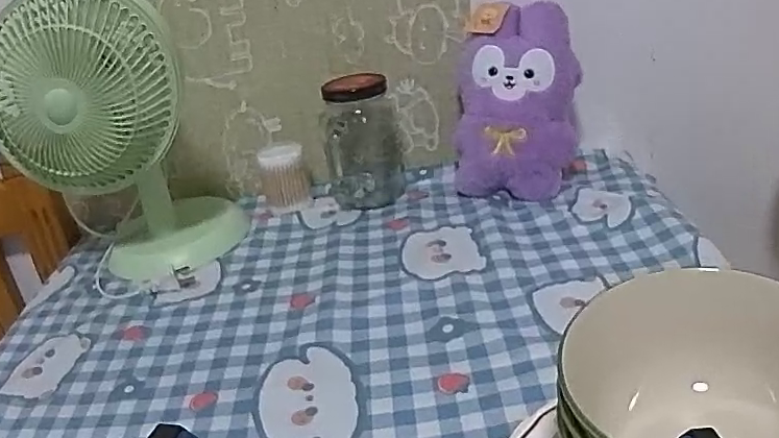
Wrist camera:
Which side edge of the frame is the purple plush toy farthest from: right or left?
left
A person stands in front of the camera, facing it. Which of their hands, left or right, is nearer to the purple plush toy?
left
If a printed copy of the photo were rotated by 180 degrees twice, where would the green fan be, right or left?
left
